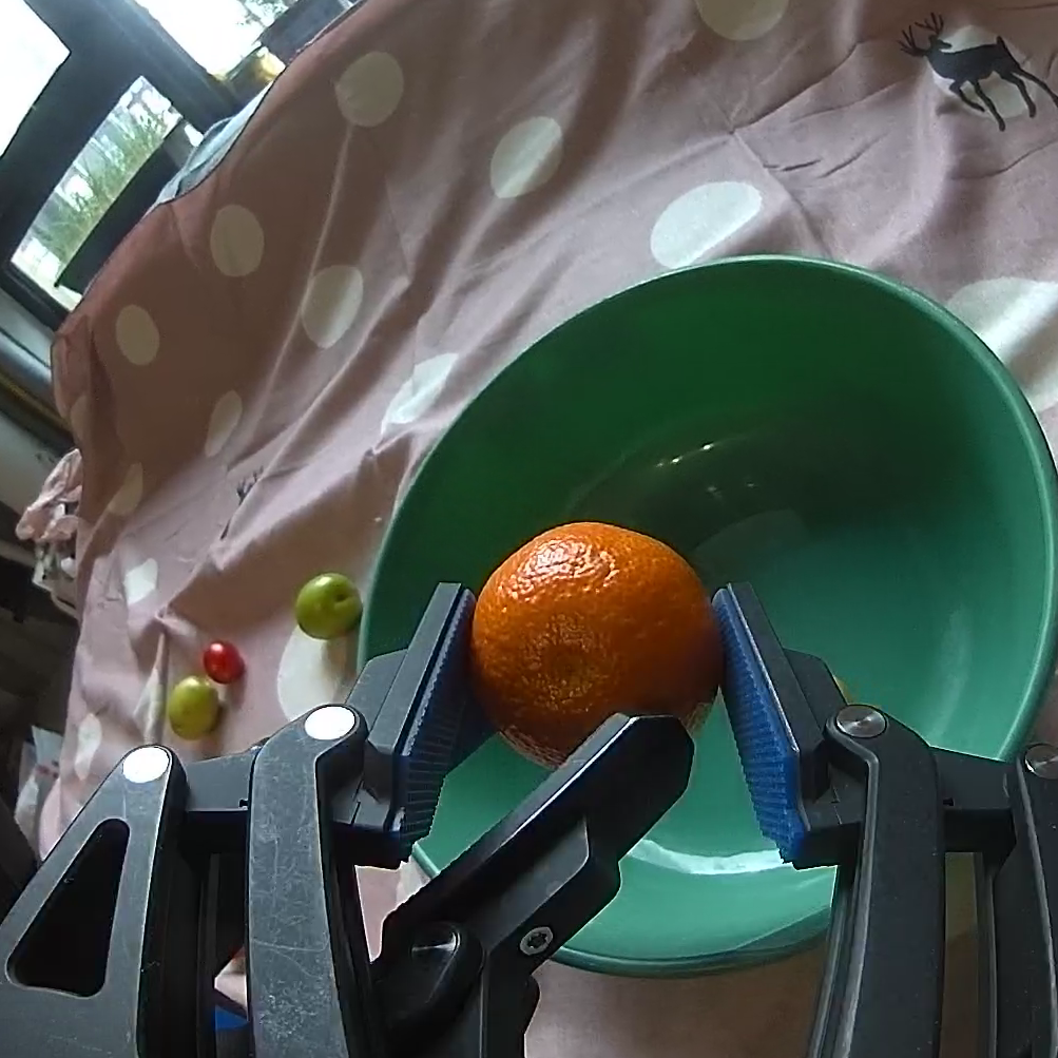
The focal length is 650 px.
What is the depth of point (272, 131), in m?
0.507
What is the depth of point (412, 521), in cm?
22.5
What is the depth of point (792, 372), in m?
0.213
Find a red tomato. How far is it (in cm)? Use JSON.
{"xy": [224, 661], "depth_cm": 35.3}
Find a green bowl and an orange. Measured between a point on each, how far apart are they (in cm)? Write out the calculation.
Green bowl: pixel (1013, 448), depth ≈ 12.8 cm
Orange: pixel (590, 638), depth ≈ 9.6 cm
Difference in the image plane ≈ 10.0 cm
Depth difference = 12.8 - 9.6 = 3.2 cm
Straight-line distance = √(difference in the image plane² + depth difference²) = √(10.0² + 3.2²) = 10.5 cm
